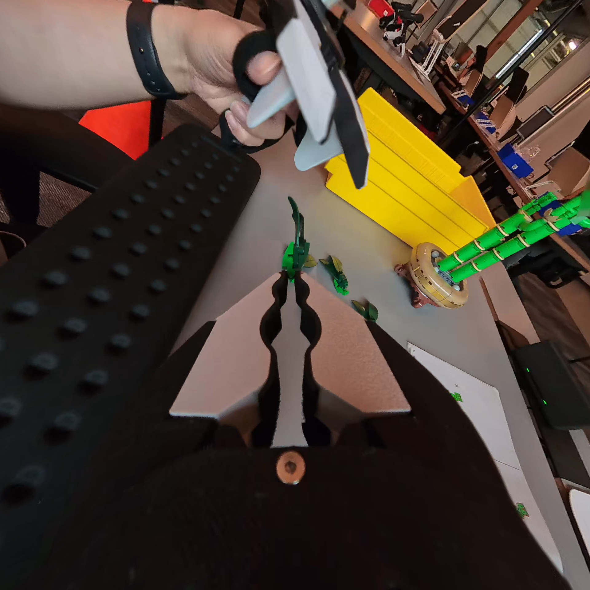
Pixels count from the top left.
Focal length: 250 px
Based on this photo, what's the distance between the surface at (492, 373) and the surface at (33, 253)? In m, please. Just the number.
0.531

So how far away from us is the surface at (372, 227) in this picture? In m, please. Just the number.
0.414

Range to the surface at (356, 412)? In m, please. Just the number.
0.064

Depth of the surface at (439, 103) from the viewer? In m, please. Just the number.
1.258

